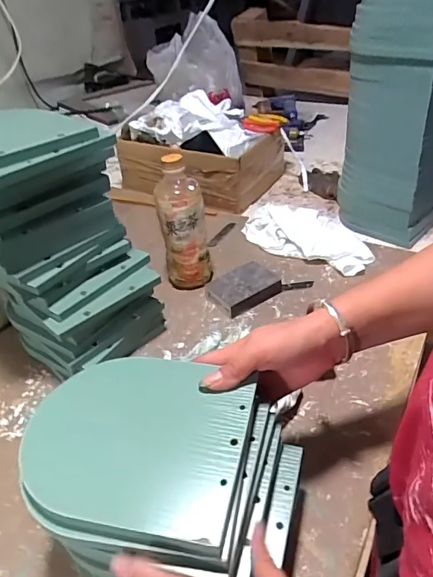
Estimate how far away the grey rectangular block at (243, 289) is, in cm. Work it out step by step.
Edges: (214, 303), (273, 271)
True size ≈ 10.4 cm
Apparent size = √((273 − 214)² + (303 − 271)²) = 67 px
Focal length ≈ 440 px
Distance = focal length × true size ÷ apparent size = 440 × 10.4 ÷ 67 = 68.3 cm
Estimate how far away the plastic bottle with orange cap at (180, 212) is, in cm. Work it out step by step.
Edges: (171, 152), (195, 289)
True size ≈ 21.1 cm
Apparent size = √((195 − 171)² + (289 − 152)²) = 139 px
Distance = focal length × true size ÷ apparent size = 440 × 21.1 ÷ 139 = 66.8 cm
